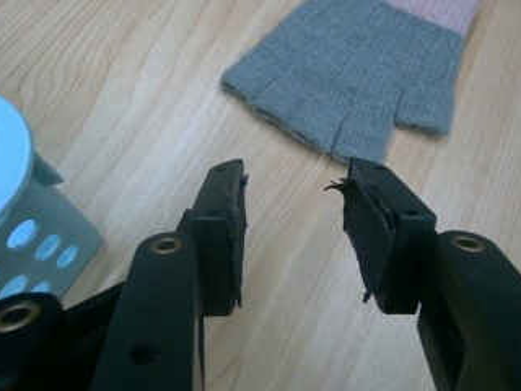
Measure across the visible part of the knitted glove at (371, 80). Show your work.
True size ≈ 12.9 cm
Endpoints: (222, 80), (455, 80)
Apparent size = 455 - 222 = 233 px
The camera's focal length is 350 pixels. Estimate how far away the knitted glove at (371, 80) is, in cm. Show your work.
Depth = focal length * true size / apparent size = 350 * 12.9 / 233 = 19.4 cm
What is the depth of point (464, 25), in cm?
21.7
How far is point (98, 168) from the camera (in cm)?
16.4
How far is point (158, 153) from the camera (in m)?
0.170
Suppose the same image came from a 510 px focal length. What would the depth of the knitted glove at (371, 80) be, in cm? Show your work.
Depth = focal length * true size / apparent size = 510 * 12.9 / 233 = 28.2 cm
